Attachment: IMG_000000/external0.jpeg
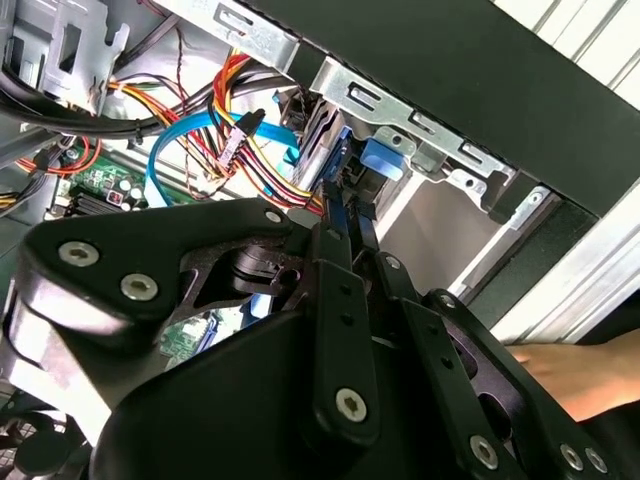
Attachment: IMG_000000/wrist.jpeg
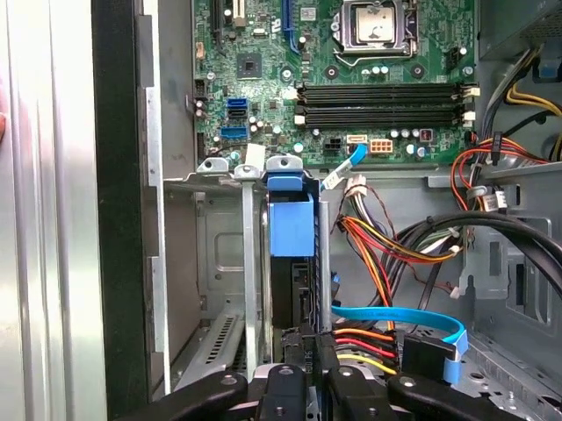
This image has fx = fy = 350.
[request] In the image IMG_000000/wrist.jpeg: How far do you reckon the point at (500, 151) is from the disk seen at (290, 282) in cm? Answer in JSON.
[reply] {"value_cm": 21.1}
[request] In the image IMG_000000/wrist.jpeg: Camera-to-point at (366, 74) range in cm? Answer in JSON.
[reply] {"value_cm": 30.8}
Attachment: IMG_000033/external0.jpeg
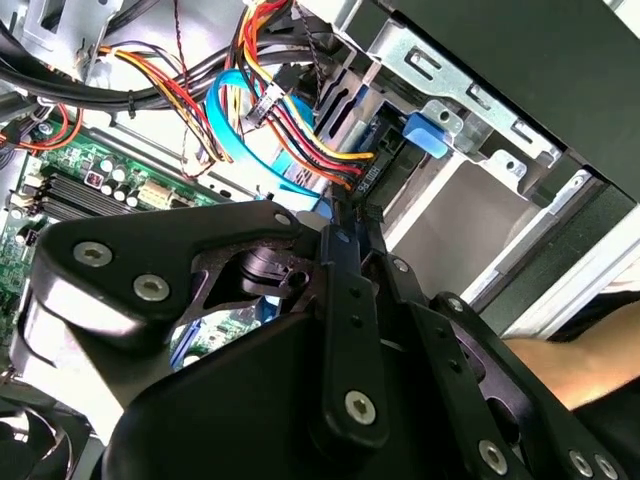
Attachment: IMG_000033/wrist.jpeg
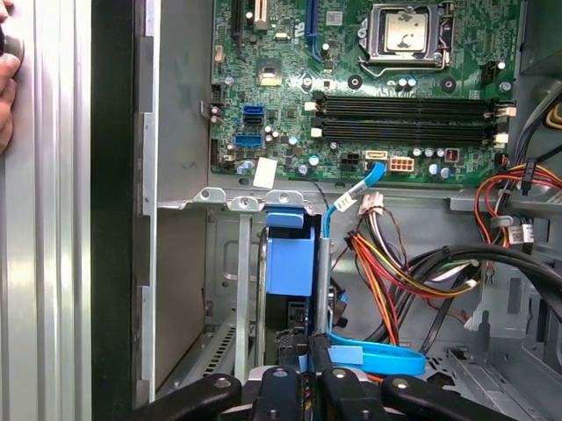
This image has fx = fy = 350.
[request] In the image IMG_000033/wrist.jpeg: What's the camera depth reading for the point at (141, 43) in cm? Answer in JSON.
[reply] {"value_cm": 14.9}
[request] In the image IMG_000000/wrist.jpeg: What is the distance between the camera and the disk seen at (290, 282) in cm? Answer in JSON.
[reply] {"value_cm": 17.6}
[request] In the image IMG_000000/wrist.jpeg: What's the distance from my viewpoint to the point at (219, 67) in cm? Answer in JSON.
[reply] {"value_cm": 31.0}
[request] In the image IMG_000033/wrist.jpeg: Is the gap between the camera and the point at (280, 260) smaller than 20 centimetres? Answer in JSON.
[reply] {"value": true}
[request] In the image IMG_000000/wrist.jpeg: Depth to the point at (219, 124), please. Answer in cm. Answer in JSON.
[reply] {"value_cm": 31.2}
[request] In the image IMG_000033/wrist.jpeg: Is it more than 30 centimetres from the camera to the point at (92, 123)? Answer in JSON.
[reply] {"value": false}
